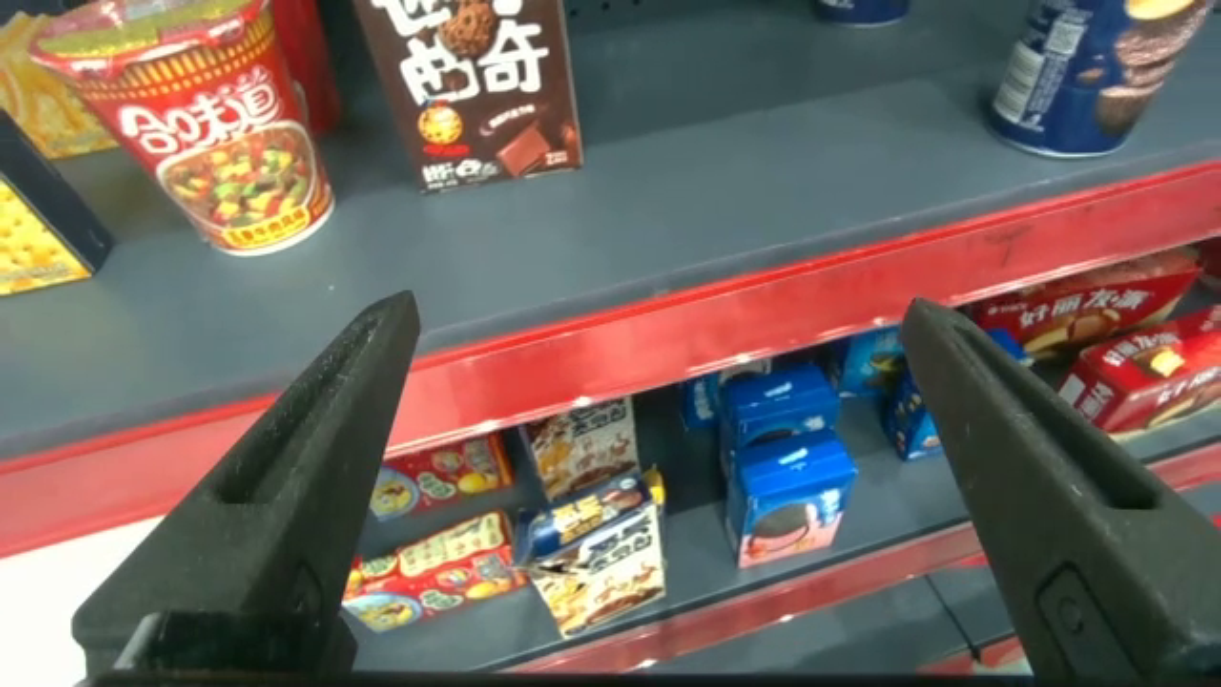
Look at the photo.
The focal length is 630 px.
Query: If the arm slides the noodle cup at (x=172, y=63) to the left in the image, does that move it toward or away from the blue can at (x=1099, y=46)?
Result: away from
Query: For the blue can at (x=1099, y=46) and the blue cookie pack at (x=794, y=474) to be equally far from the camera by moving only the blue cookie pack at (x=794, y=474), should the blue cookie pack at (x=794, y=474) go away from the camera or toward the camera?
Result: toward the camera
Query: If depth keying removed only the more distant of the blue can at (x=1099, y=46) and the blue cookie pack at (x=794, y=474), would the blue cookie pack at (x=794, y=474) disappear from the picture?
Result: yes
Query: Excluding the object nearer the left edge of the view, which one remains, the noodle cup at (x=172, y=63) or the blue cookie pack at (x=794, y=474)?
Result: the blue cookie pack
Query: If you guide a person facing the camera toward the blue can at (x=1099, y=46) by clock directions, with 12 straight ahead, is it closer to 9 o'clock or 3 o'clock?
Result: 9 o'clock
